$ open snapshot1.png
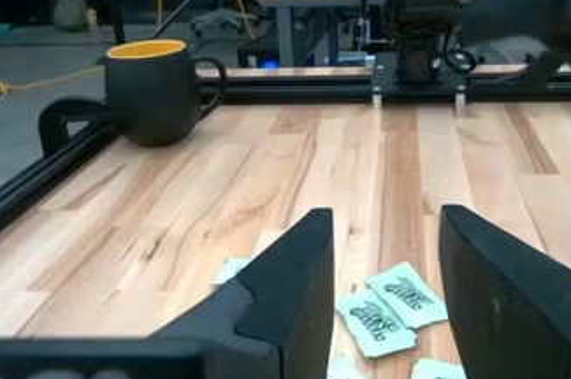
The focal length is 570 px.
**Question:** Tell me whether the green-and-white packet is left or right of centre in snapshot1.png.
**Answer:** Right.

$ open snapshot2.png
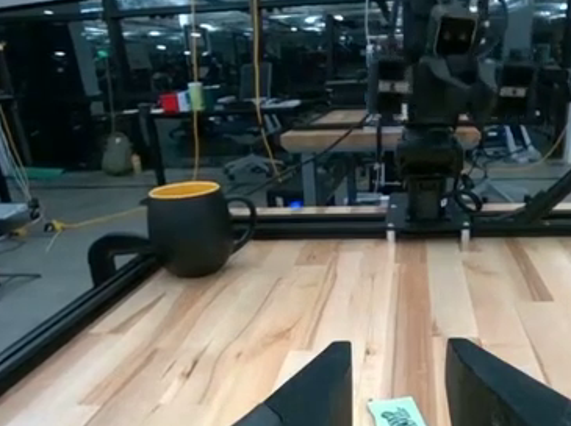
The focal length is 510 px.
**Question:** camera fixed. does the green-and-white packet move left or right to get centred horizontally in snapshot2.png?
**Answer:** Left.

